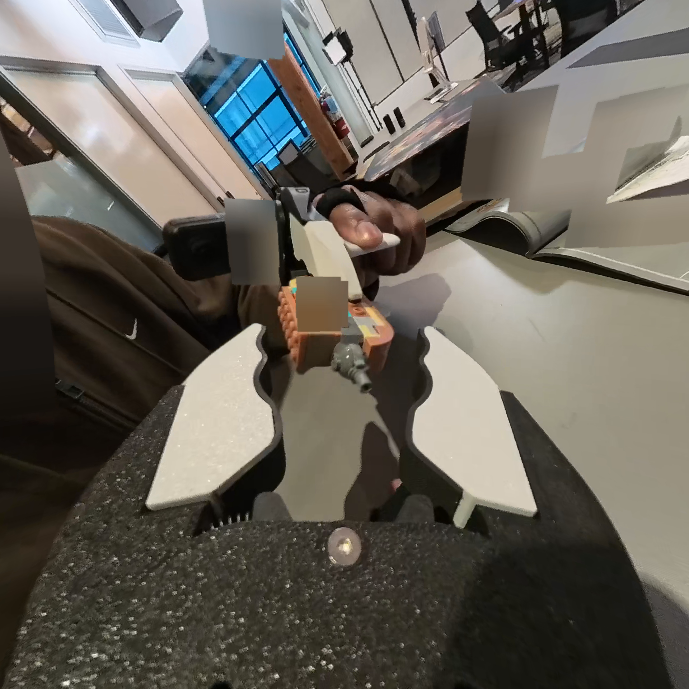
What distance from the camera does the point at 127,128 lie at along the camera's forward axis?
8.326 ft

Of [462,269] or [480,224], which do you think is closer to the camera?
[462,269]

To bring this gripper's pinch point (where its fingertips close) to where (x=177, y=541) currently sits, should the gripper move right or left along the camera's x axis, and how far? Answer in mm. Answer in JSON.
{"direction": "left", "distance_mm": 30}

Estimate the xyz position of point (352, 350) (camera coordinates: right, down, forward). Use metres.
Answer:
(0.003, 0.002, 0.110)

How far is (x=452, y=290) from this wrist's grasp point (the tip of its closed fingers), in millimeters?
182

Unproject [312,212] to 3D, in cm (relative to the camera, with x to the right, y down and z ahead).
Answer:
(-1.9, -7.9, 17.3)

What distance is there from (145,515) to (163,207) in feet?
10.633

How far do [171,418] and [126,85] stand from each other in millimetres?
3864

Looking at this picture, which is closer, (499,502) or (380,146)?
(499,502)

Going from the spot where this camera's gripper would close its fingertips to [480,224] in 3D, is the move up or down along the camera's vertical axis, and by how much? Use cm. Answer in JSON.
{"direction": "up", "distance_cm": 13.1}

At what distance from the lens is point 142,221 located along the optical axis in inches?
99.90

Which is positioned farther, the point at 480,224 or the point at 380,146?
the point at 380,146

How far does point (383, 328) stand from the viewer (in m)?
0.126

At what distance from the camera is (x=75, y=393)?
0.815 ft

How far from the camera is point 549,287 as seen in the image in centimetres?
21.8

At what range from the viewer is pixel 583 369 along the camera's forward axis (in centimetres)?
16.6

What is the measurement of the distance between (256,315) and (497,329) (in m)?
0.292

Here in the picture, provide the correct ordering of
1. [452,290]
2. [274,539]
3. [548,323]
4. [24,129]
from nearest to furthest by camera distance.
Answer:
[274,539]
[548,323]
[452,290]
[24,129]

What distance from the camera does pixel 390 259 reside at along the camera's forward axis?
21.4 centimetres

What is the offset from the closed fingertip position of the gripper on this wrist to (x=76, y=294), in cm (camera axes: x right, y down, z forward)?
(-26.9, -4.2, 14.6)

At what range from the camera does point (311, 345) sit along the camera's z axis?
0.114m

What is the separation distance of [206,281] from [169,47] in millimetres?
4804

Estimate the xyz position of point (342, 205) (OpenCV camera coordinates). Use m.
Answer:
(-0.001, -0.082, 0.171)

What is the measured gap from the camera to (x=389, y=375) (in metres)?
0.255

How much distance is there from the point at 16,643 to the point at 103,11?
14.932ft

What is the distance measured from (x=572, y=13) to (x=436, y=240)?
7.861 feet

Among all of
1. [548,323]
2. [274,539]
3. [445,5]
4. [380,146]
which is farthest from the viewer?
[445,5]
